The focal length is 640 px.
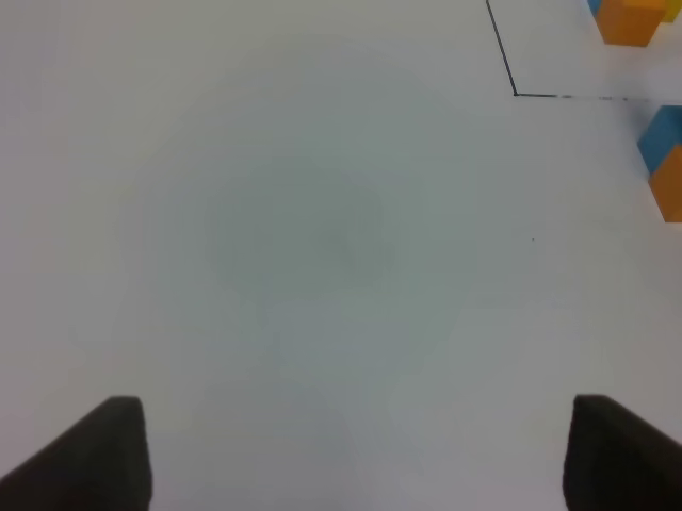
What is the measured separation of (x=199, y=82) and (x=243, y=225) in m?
0.135

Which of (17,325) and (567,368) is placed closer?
(17,325)

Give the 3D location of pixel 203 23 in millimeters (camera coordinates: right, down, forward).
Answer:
(-115, -189, 521)

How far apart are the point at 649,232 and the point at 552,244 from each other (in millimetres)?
73

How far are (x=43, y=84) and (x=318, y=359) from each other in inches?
11.25

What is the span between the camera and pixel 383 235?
427mm

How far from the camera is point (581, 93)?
0.525 meters

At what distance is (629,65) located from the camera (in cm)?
55.2

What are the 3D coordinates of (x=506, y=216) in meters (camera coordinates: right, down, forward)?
(0.110, -0.030, 0.447)

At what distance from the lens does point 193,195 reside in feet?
1.402

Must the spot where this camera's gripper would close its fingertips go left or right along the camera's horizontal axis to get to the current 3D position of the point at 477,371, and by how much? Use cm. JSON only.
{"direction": "right", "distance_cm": 7.4}

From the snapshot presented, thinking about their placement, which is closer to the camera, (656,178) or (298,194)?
(298,194)

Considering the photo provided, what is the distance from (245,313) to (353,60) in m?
0.242

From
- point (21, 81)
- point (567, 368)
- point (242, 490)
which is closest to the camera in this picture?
point (242, 490)

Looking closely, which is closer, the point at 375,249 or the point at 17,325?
the point at 17,325

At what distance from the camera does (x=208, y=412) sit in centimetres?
34.9

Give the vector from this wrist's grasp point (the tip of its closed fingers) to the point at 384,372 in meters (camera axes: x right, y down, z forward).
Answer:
(0.018, 0.035, 0.250)

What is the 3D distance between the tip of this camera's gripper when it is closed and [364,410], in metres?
0.242

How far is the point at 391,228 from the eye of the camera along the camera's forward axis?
0.431 metres

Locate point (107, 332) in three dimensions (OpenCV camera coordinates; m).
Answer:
(-0.135, 0.041, 0.368)

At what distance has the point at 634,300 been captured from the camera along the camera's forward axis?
16.53 inches

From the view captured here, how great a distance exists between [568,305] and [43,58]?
1.347 ft

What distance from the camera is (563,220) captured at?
45.0 cm

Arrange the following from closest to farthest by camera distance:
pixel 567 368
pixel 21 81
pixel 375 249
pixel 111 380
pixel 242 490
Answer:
pixel 242 490 < pixel 111 380 < pixel 567 368 < pixel 375 249 < pixel 21 81

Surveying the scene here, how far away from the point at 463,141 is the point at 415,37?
11.7 cm

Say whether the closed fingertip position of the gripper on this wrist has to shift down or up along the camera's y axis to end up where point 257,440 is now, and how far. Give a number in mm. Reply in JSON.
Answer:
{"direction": "down", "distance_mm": 66}

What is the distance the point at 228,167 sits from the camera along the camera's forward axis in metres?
0.444
